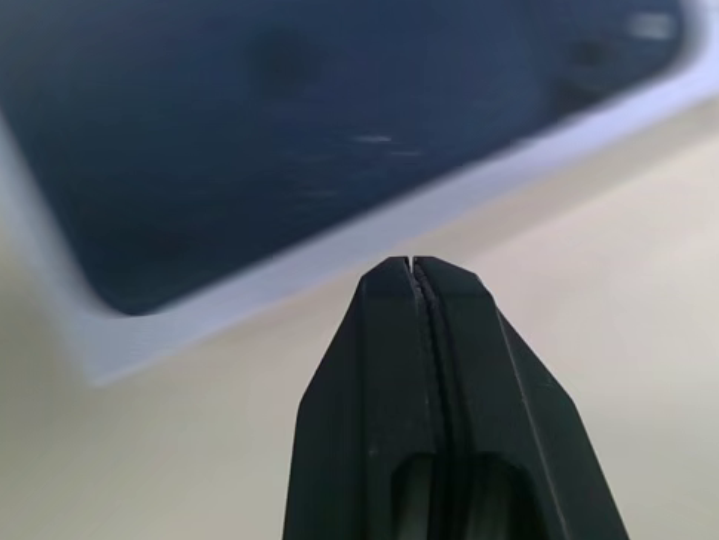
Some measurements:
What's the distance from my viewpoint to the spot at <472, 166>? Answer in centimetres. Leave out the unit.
12.9
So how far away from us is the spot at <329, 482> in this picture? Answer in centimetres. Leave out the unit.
6.0
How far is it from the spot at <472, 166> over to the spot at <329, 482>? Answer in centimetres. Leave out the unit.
8.6
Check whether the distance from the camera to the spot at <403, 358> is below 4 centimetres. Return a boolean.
False
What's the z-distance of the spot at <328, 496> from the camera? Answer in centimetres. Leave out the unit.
5.9
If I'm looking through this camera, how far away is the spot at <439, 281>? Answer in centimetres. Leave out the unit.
8.1
